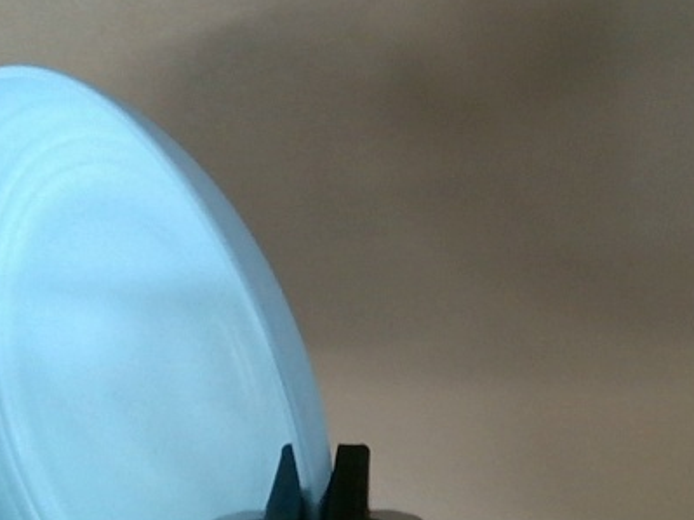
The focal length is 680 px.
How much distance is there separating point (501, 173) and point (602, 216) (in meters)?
0.055

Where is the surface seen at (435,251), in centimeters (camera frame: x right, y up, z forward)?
(5.0, 0.5, 38.1)

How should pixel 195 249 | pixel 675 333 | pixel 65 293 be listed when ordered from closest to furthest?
pixel 195 249, pixel 65 293, pixel 675 333

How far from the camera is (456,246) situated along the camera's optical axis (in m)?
0.374

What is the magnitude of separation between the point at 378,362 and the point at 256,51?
8.12 inches

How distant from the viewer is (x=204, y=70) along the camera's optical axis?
0.379 m

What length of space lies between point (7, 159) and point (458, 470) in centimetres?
35.6

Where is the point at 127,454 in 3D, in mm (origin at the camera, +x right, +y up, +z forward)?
(-74, -66, 231)

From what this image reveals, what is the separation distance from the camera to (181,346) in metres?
0.209

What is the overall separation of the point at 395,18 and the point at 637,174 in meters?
0.139

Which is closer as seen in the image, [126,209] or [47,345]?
[126,209]

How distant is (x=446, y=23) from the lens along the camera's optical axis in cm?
31.5

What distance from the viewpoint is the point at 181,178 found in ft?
0.465

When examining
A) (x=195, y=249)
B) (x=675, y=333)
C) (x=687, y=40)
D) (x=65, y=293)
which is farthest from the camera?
(x=675, y=333)

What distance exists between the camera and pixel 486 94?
325 millimetres

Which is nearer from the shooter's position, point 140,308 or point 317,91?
point 140,308

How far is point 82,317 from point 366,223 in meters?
0.195

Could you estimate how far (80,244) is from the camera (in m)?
0.212

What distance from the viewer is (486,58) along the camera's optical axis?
31.6cm

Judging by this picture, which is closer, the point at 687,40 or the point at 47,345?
the point at 47,345

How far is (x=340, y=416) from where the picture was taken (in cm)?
46.8

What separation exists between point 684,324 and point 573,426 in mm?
99

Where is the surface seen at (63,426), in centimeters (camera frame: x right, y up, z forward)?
(-9.9, -5.9, 24.1)
